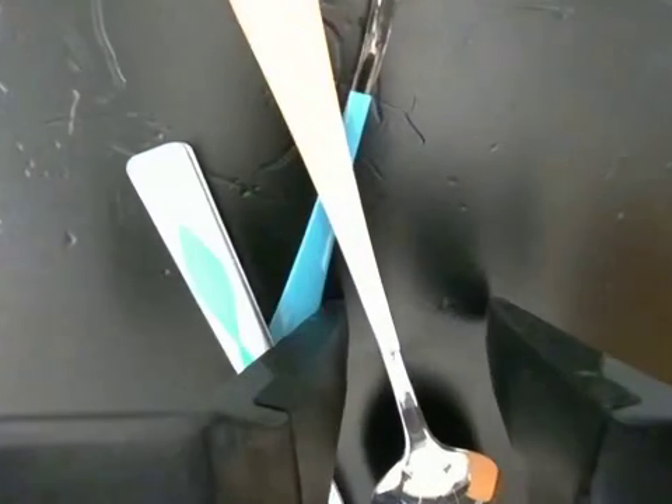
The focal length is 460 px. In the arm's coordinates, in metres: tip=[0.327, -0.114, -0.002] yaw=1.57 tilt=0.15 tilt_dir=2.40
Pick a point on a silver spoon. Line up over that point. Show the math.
Silver spoon: at (440, 475)
Going straight down, the gripper lands at: (407, 321)
Error right in the image ≈ 0.008 m
Error up in the image ≈ -0.039 m
Image right, in the arm's axes = (cos(yaw), sin(yaw)) = (cos(1.57), sin(1.57)) = (0.001, 1.000)
Image up, in the arm's axes = (-sin(yaw), cos(yaw)) = (-1.000, 0.001)
Move = error right × image right + error up × image up = 0.008 × (0.001, 1.000) + (-0.039) × (-1.000, 0.001) = (0.039, 0.008) m
Goal = tip + move = (0.327, -0.114) + (0.039, 0.008) = (0.366, -0.106) m
Length of the move = √(0.039² + 0.008²) = 0.040 m
Lined up before the move (within 0.02 m)? 0.040 ≥ 0.02, so no
